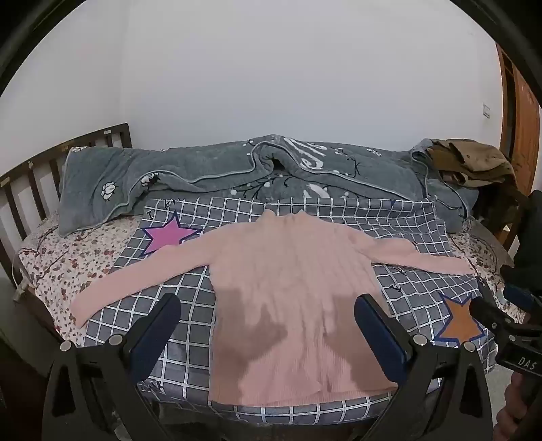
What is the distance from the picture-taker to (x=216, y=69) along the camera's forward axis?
2.463ft

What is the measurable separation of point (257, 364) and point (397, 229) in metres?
0.593

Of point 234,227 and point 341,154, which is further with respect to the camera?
point 341,154

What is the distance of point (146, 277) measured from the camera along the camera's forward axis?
390 millimetres

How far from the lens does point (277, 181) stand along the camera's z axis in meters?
0.654

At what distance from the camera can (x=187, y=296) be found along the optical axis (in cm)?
36.6

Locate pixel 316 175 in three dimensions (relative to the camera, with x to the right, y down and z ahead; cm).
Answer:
(16.0, -20.1, 65.9)

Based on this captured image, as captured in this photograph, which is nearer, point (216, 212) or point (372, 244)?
point (372, 244)

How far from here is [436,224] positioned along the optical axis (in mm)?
569

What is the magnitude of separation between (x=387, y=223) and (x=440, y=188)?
0.284 m

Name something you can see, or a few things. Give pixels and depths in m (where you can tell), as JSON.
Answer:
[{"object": "pink ribbed long-sleeved sweater", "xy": [287, 288], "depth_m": 0.384}, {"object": "grey checked cloth", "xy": [190, 326], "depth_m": 0.321}, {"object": "floral sheet", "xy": [61, 265]}, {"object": "wooden headboard", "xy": [30, 183]}, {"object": "rumpled grey blanket", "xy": [237, 170], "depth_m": 0.660}]

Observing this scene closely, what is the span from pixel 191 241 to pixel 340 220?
1.455ft

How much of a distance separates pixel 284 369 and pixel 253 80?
3.506ft

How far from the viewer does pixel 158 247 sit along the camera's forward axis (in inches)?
19.35

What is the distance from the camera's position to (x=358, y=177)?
0.654 m

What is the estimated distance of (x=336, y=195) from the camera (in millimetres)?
645

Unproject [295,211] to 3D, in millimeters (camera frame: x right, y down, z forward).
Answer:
(87, -76, 640)

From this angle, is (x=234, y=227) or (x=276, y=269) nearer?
(x=276, y=269)
